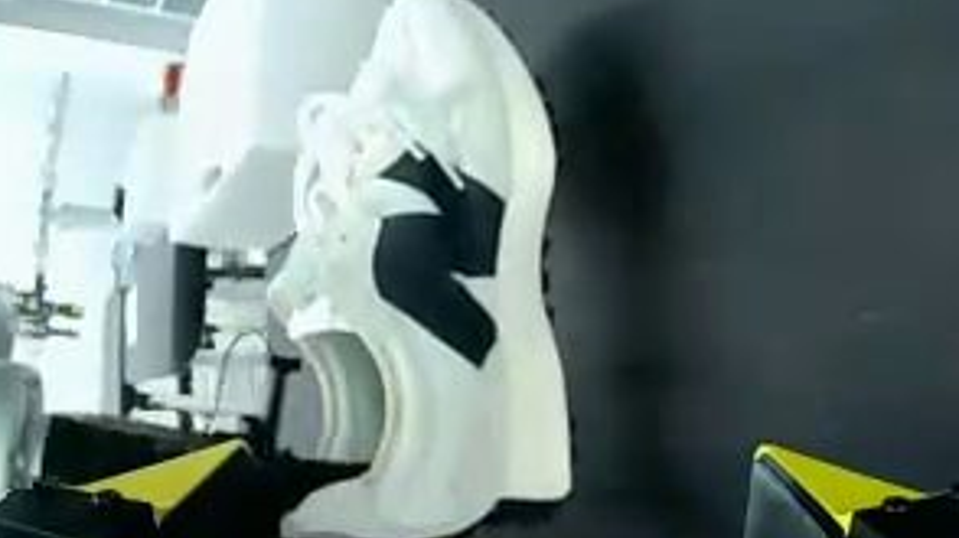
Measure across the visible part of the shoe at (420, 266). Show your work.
Physical size ~ 12.3 cm
Opposite edges: (277, 274), (538, 260)
Size in the image = sqrt((538 - 277)**2 + (274 - 260)**2) = 261 px
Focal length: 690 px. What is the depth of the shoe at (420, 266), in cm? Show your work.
Distance = focal length * physical size / size in the image = 690 * 12.3 / 261 = 32.5 cm
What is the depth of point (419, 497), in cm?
27.7
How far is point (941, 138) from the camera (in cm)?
24.1
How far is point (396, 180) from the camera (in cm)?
31.0
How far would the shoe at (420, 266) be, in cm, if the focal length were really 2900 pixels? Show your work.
Distance = focal length * physical size / size in the image = 2900 * 12.3 / 261 = 136.7 cm
